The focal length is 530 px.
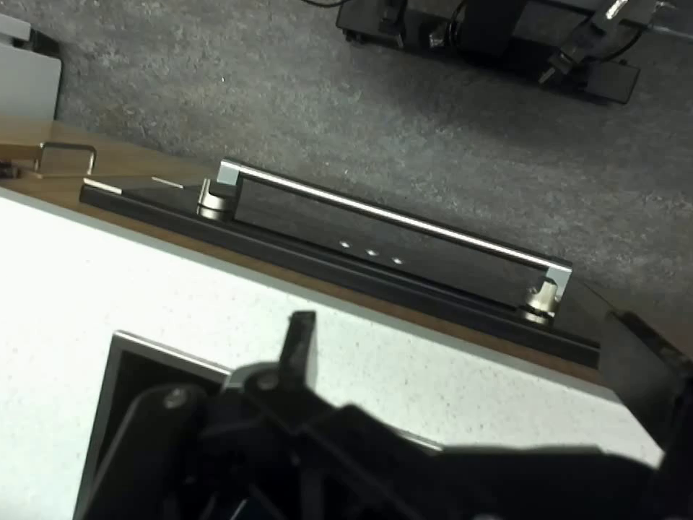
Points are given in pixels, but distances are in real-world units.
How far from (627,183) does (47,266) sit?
113.4 centimetres

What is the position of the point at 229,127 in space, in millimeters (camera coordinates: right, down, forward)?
(-291, -332, 1331)

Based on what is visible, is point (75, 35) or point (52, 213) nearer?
point (52, 213)

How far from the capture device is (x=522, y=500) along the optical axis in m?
0.083

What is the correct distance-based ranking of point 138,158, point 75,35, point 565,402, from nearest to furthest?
point 565,402
point 138,158
point 75,35

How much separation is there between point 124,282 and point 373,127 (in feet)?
3.108

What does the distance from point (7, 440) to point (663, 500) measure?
0.494m

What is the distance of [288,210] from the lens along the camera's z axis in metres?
0.652

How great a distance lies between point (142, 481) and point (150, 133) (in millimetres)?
1426

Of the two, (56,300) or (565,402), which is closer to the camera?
(565,402)

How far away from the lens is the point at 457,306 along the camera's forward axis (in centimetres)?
49.3

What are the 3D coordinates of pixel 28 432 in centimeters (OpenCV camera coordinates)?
(-25.4, 13.8, 42.8)

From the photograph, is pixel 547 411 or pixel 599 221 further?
pixel 599 221

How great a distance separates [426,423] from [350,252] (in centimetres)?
24.8

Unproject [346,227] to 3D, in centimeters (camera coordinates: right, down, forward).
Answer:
(0.1, -4.1, 65.9)

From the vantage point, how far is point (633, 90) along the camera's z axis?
1.110m

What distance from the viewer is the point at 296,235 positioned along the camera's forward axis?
576 millimetres

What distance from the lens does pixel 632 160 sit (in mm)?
1137

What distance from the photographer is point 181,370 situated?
38.7 centimetres

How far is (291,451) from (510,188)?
3.885ft

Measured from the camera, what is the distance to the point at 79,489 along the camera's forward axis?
43.0 cm

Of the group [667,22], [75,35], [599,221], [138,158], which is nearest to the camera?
[667,22]

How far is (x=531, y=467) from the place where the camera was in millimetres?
91
